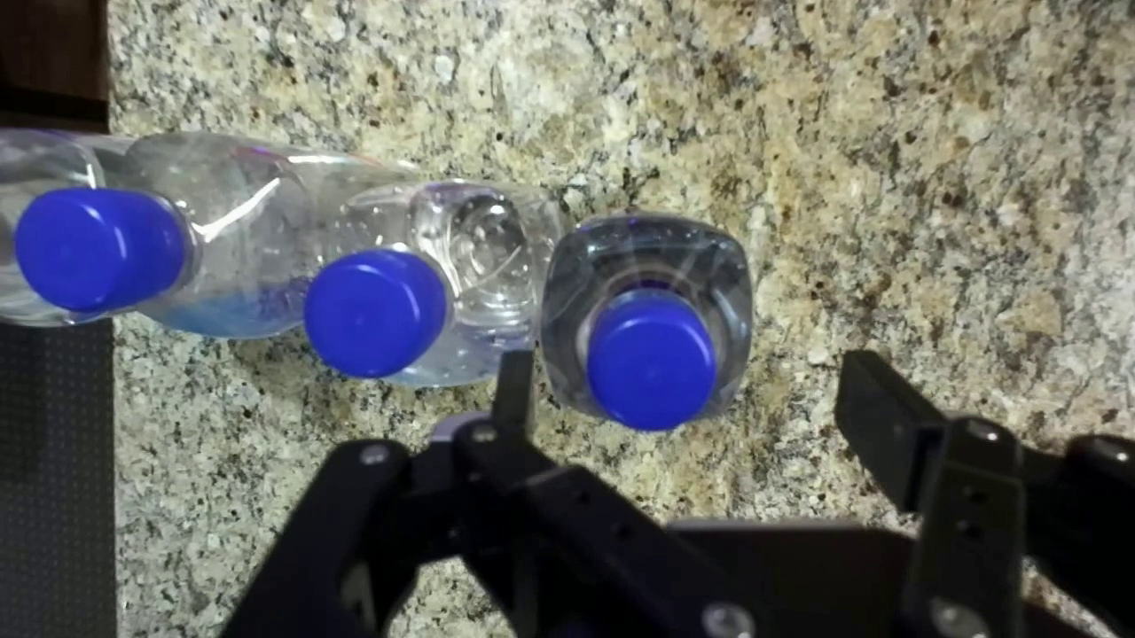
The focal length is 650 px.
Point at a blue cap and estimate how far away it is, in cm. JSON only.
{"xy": [376, 304], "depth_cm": 14.8}
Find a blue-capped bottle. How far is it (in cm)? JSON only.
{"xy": [423, 302], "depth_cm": 15.3}
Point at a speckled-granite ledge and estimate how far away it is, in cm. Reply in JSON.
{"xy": [892, 134], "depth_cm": 29.9}
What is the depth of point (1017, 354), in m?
0.313
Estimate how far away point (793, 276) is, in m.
0.316
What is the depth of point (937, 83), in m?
0.294
